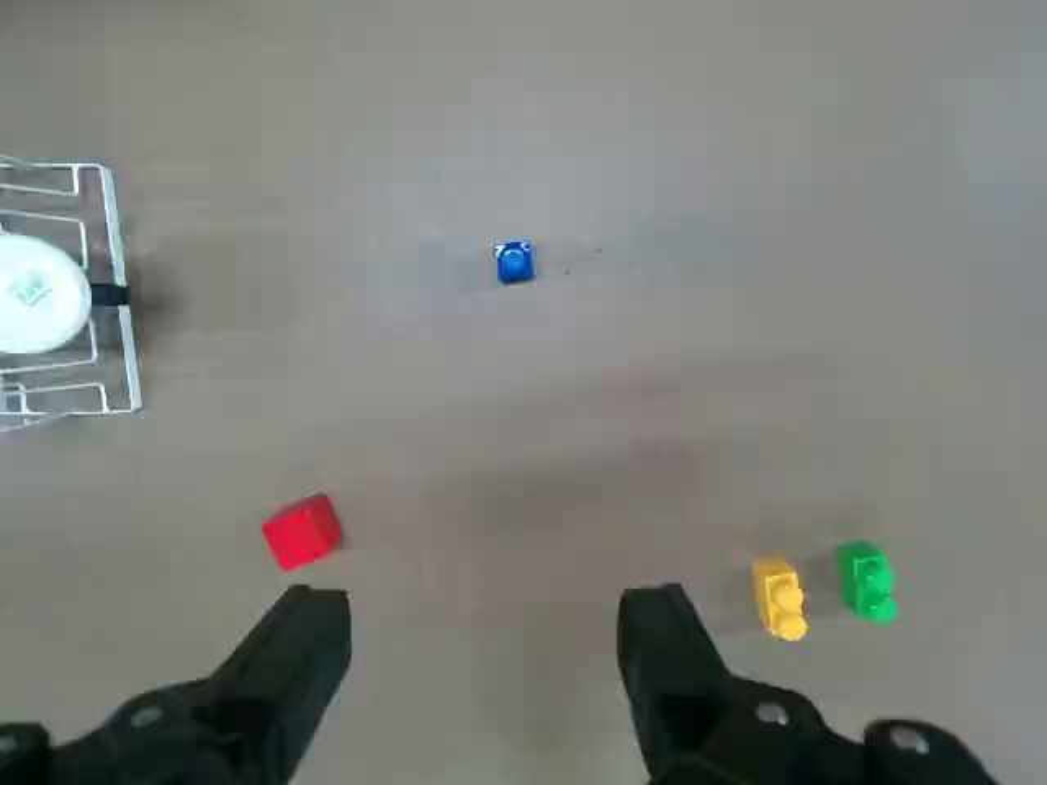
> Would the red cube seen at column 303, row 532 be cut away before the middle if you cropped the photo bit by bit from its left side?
yes
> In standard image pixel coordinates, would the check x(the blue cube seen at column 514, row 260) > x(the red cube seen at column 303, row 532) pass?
yes
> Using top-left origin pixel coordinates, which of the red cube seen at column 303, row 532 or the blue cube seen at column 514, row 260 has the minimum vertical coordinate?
the blue cube
